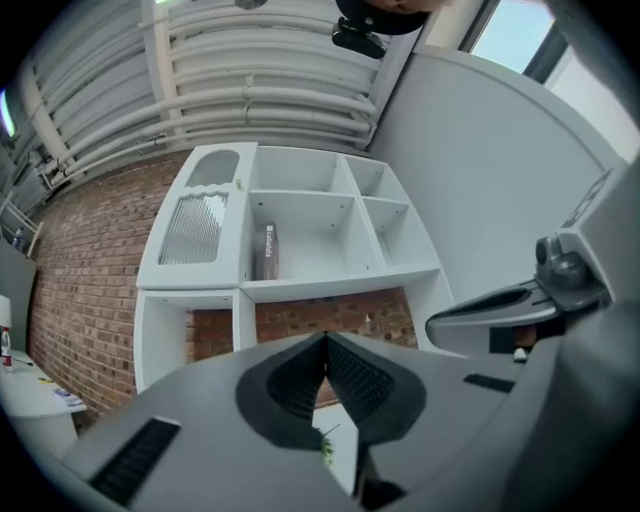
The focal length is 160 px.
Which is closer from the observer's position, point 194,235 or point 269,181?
point 194,235

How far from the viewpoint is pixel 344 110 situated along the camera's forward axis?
1074 mm

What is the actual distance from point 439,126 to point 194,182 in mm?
1293

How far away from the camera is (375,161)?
75.4 cm

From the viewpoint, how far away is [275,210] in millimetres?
570

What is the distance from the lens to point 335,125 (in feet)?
3.401

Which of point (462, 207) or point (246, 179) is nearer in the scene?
point (246, 179)

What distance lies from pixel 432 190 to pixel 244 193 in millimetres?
1039

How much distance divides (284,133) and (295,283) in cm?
135.1

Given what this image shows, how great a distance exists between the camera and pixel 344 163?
0.671 metres

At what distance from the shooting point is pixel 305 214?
0.623 metres

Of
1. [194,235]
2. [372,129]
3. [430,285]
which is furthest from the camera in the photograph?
[372,129]

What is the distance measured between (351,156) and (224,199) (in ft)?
2.100

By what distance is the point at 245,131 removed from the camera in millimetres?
983

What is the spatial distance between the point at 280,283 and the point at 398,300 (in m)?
0.665

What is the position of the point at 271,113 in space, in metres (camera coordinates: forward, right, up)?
(0.882, -0.364, 1.053)

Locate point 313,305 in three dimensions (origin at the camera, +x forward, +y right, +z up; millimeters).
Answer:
(664, -27, -217)

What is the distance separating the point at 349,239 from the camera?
632mm

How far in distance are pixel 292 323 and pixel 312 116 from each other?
138.7 centimetres

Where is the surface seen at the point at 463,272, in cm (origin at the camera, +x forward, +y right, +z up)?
(66.0, 77.3, -9.3)

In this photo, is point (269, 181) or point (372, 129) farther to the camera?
point (372, 129)

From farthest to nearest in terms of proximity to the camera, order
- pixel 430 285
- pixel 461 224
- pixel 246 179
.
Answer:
pixel 461 224 → pixel 430 285 → pixel 246 179

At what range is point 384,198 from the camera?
811mm
